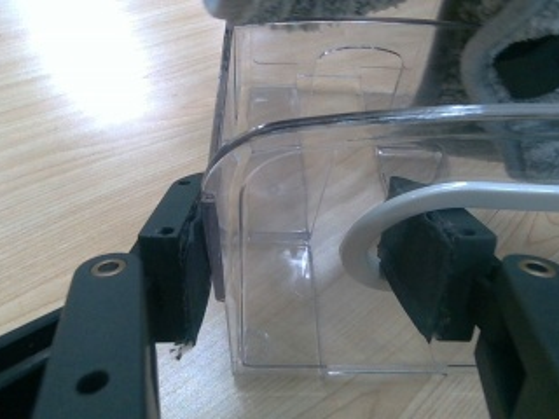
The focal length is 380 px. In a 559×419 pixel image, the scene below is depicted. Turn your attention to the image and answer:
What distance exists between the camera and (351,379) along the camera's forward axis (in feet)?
0.58

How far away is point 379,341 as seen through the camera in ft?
0.61

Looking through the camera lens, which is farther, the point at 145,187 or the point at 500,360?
the point at 145,187

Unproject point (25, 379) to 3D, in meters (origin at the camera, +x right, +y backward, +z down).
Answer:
(-0.044, -0.065, 0.029)

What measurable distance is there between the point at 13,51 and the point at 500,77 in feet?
1.25

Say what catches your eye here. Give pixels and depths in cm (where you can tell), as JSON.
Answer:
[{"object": "box wall", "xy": [271, 175]}, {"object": "towel", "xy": [552, 53], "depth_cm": 11.6}]

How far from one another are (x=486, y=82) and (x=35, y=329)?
0.473 feet

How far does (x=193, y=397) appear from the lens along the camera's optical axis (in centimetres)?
16.7

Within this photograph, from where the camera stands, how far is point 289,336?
180 millimetres

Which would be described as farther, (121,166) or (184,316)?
(121,166)

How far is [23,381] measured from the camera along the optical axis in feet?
0.21

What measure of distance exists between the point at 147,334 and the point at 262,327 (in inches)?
4.94

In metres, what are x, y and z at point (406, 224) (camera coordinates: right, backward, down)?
(0.032, -0.095, 0.004)

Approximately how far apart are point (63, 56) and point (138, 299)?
343 millimetres

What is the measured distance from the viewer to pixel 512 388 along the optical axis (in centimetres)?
6.8

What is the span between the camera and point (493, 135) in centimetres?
8.6

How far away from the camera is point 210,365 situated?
0.577ft

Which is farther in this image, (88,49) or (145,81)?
(88,49)
